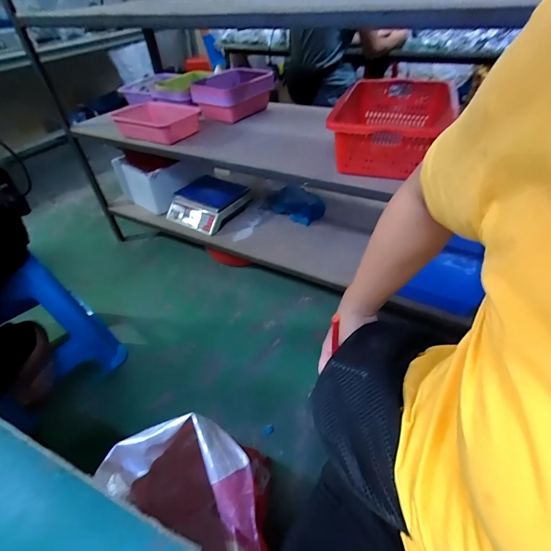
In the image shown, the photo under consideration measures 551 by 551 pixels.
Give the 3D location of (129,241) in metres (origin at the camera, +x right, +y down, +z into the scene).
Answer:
(-0.779, -0.181, 1.750)

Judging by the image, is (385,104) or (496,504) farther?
(385,104)

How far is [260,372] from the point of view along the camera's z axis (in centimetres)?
114.1

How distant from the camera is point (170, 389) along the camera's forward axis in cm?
108.5

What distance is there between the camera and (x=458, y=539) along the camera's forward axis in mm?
223

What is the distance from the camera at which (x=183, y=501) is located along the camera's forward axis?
32.56 inches

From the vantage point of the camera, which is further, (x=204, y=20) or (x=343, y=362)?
(x=204, y=20)

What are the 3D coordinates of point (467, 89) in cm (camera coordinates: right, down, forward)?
(122.7, -119.0, 209.3)

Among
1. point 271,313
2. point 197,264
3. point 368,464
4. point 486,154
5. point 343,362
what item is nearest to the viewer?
point 486,154

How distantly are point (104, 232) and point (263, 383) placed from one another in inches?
49.01

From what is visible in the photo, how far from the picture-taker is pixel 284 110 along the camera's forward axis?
49.78 inches

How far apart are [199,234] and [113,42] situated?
145.1cm

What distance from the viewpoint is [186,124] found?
44.11 inches

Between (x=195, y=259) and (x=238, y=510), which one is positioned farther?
(x=195, y=259)

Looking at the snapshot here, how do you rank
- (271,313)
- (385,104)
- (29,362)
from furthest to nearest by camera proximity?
(271,313) > (385,104) > (29,362)

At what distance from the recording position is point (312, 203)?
135.8cm

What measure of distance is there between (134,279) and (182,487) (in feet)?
3.20

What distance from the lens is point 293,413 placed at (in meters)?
1.02

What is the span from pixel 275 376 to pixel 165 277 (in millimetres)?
712

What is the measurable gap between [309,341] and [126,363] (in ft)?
2.14

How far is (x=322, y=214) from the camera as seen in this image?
134.1 centimetres

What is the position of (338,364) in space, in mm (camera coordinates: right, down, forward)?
(69, 98, 363)

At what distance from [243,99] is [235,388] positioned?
996 mm
